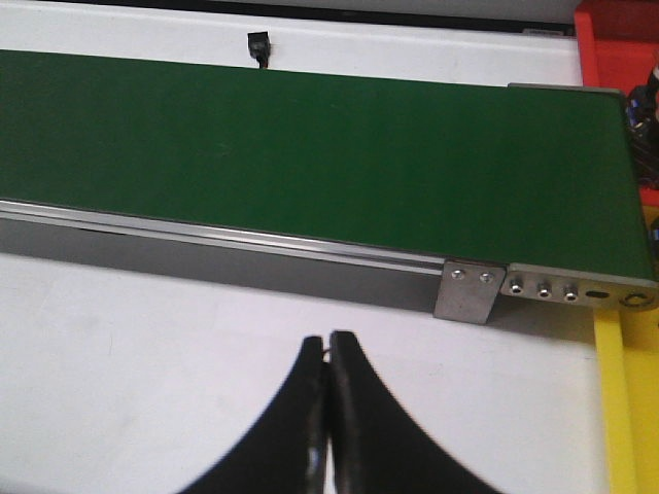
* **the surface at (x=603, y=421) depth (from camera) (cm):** 29.5
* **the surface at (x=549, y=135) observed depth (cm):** 33.2
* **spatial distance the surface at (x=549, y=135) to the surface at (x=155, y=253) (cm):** 27.4
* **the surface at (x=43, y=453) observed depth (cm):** 30.5
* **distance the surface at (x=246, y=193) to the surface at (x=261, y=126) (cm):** 6.2
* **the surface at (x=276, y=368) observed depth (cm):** 32.6
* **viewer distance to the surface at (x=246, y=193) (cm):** 31.9
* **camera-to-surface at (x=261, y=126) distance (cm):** 35.5
